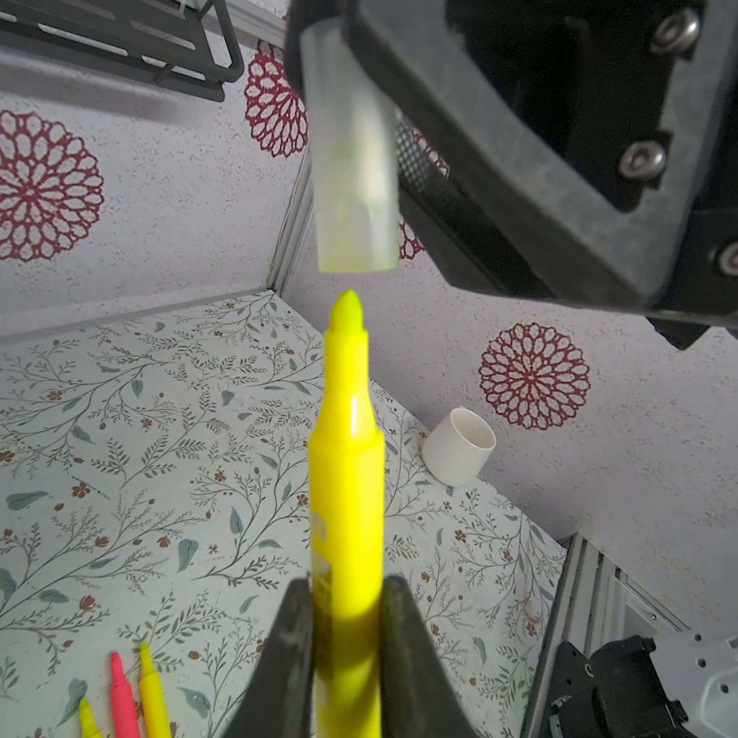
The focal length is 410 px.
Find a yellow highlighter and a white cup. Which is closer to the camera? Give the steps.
Yellow highlighter: pixel (347, 447), depth ≈ 7.5 cm
White cup: pixel (462, 441), depth ≈ 61.4 cm
Depths: 7.5 < 61.4
Answer: yellow highlighter
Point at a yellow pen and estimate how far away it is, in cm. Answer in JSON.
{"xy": [150, 680], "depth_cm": 33.3}
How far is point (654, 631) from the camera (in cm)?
60.8
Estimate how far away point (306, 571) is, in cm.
46.3
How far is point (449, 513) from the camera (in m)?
0.61
